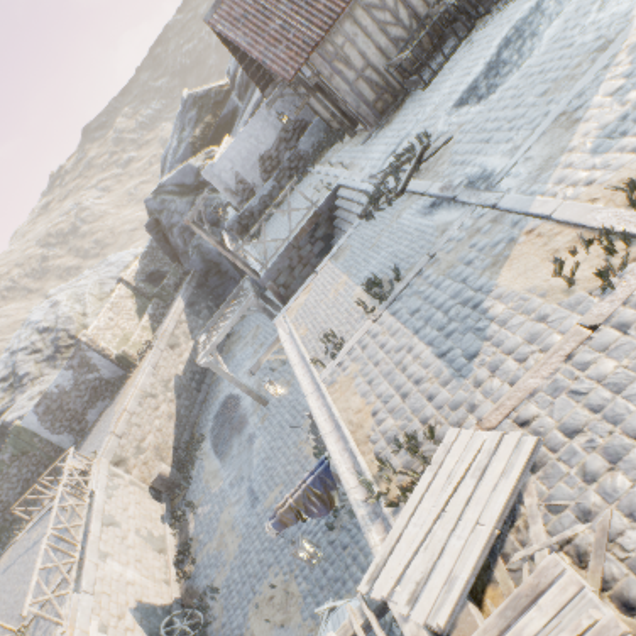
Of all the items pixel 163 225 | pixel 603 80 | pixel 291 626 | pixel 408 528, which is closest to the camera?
pixel 408 528

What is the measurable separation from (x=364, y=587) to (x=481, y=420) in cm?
217

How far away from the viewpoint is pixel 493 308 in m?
7.07

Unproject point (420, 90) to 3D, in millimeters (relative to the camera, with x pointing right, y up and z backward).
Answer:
(2933, 6449, -17133)

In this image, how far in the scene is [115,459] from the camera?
70.9ft

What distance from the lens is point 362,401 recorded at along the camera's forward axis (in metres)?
8.05

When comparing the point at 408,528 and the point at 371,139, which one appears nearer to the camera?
the point at 408,528

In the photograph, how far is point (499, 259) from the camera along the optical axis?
7715mm

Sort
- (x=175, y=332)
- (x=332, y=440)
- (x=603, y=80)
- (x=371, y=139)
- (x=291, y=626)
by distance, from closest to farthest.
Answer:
1. (x=332, y=440)
2. (x=603, y=80)
3. (x=291, y=626)
4. (x=371, y=139)
5. (x=175, y=332)

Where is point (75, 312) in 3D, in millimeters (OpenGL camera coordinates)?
(-16829, 237, -37282)

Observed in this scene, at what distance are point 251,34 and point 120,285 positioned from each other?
18880mm

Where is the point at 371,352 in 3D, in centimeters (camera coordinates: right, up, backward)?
(85, -61, -886)

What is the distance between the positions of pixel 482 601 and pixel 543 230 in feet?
15.9

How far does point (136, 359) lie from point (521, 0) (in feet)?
74.2

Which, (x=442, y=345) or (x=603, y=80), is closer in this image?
(x=442, y=345)

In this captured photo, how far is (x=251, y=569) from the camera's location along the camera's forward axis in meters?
13.6

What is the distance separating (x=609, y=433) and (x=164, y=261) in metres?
35.6

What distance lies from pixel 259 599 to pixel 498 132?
37.4ft

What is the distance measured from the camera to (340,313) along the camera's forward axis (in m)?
11.0

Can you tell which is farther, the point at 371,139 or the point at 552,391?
the point at 371,139

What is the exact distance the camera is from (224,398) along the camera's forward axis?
974 inches

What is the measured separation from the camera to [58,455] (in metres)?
28.5

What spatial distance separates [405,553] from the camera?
508cm
